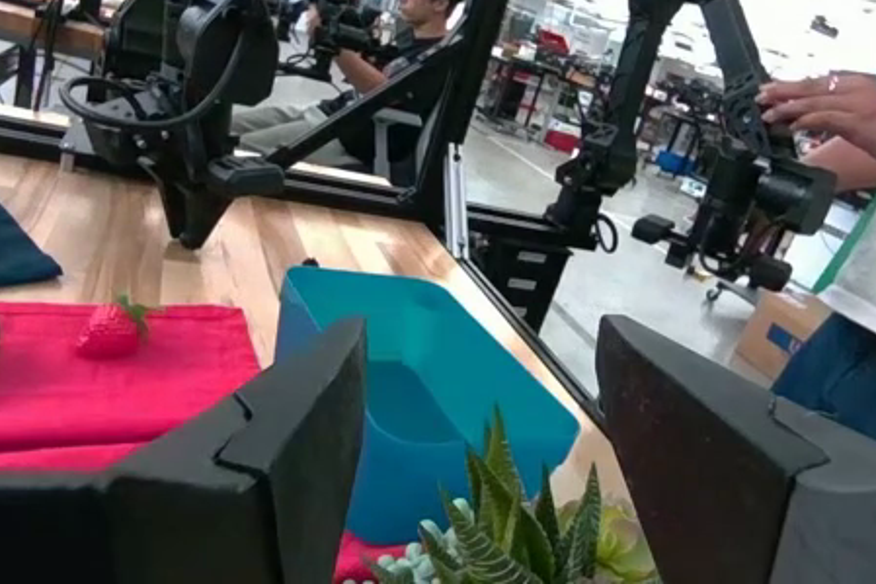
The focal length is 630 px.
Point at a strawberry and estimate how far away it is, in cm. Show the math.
Pixel: (114, 333)
Endpoints: (102, 357), (130, 301)
Size in the image = √((130 − 102)² + (357 − 301)²) = 63 px
Actual size ≈ 3.7 cm
Distance = focal length × actual size ÷ size in the image = 630 × 3.7 ÷ 63 = 37.0 cm
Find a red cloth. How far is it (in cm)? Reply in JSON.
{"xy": [49, 409], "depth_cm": 32.8}
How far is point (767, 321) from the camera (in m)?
3.178
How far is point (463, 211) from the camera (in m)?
0.794
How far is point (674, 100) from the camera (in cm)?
440.8
